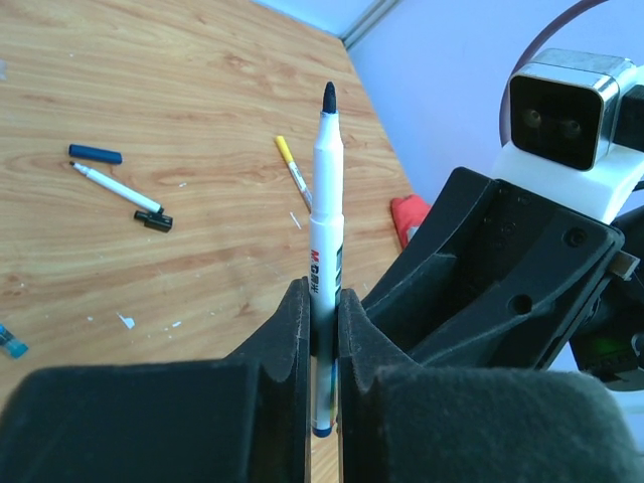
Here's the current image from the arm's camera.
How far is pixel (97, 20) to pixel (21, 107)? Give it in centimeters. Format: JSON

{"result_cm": 15.9}

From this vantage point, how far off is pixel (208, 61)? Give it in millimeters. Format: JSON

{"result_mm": 529}

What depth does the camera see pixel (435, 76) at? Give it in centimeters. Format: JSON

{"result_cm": 81.6}

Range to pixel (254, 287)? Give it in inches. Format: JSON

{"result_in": 16.9}

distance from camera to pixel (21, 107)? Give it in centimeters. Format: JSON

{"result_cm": 33.2}

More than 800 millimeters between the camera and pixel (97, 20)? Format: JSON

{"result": false}

